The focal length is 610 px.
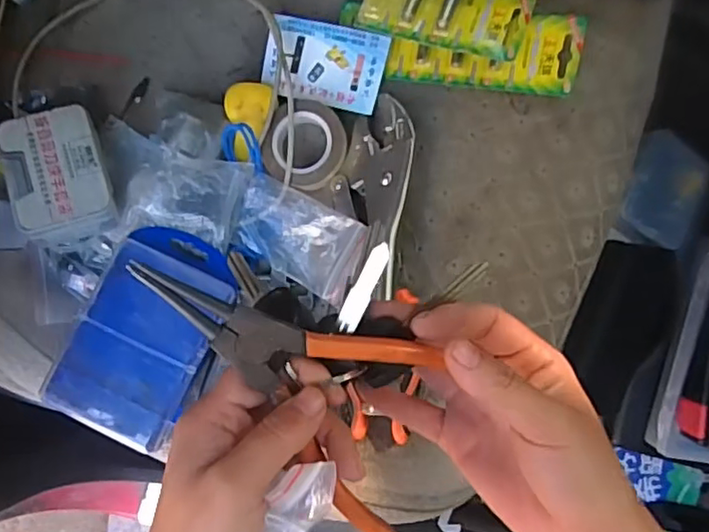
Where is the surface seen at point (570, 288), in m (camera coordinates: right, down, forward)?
(0.159, 0.019, 0.467)

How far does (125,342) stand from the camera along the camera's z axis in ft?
1.339

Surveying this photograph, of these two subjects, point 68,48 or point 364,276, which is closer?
point 364,276

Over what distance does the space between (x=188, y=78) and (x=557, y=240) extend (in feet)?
0.997

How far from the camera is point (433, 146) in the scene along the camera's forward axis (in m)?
0.455

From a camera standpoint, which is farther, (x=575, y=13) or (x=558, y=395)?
(x=575, y=13)

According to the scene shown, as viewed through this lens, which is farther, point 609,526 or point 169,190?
point 169,190

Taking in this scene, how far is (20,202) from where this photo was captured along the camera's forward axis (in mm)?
412

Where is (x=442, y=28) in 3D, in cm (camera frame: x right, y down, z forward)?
(5.8, -15.9, 43.7)

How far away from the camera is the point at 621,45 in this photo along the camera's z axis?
0.452 meters

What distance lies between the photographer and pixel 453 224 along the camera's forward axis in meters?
0.453

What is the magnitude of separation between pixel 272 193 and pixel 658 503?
2.307 ft

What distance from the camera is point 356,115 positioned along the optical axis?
458 mm

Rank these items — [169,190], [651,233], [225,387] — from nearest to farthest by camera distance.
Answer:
[225,387], [169,190], [651,233]

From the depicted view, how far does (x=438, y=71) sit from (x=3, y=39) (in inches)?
12.93

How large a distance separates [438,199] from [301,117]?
11.6 centimetres

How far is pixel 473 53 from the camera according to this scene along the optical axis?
1.432ft

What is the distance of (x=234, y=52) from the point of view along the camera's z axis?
0.471 metres

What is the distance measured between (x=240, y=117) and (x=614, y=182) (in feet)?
0.916

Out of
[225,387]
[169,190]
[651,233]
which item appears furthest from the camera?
[651,233]

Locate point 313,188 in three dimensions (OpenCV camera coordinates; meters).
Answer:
(-0.032, -0.056, 0.457)

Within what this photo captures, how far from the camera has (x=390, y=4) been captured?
449 millimetres

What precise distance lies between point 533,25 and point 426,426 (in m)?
0.293
